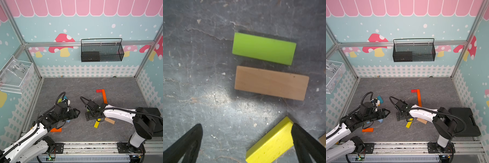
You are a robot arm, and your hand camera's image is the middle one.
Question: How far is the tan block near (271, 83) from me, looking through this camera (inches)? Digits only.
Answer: 4.7

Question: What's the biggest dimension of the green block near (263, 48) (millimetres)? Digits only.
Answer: 77

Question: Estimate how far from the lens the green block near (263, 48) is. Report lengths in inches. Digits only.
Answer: 4.5

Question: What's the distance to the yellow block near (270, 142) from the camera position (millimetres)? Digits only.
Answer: 133

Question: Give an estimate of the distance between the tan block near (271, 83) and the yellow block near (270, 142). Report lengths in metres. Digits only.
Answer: 0.082

